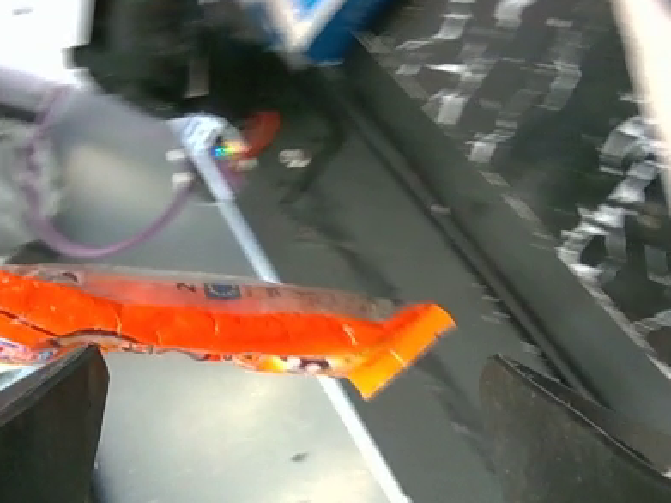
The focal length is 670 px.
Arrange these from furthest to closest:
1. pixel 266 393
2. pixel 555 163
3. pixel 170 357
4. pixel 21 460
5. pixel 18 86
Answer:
1. pixel 18 86
2. pixel 170 357
3. pixel 266 393
4. pixel 555 163
5. pixel 21 460

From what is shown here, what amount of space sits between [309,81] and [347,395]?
22.2cm

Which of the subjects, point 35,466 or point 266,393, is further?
point 266,393

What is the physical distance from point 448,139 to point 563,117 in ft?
0.235

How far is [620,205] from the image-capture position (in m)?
0.342

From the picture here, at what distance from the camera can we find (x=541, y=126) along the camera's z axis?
37.4 cm

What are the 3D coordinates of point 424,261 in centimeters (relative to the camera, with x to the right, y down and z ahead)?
(5.3, 0.6, 41.0)

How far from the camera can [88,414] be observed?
0.132m

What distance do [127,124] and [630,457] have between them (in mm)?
626

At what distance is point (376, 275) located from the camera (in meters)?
0.430

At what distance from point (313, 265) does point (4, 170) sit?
0.422 meters

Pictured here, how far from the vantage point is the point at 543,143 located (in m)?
0.372

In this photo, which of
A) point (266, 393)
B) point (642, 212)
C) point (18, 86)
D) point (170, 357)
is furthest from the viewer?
point (18, 86)

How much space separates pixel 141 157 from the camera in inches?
24.59

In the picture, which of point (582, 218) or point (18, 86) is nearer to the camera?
point (582, 218)

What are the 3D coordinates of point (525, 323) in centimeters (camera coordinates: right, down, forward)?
(10.3, 3.9, 37.1)

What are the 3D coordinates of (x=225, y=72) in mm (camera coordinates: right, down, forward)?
(-76, -123, 466)

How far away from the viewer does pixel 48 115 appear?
29.69 inches

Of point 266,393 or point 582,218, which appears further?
point 266,393

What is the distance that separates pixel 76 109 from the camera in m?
0.719

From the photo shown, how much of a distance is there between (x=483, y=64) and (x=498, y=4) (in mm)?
35

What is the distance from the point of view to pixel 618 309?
1.107 ft

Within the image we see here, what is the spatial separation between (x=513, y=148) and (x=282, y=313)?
22.2 centimetres
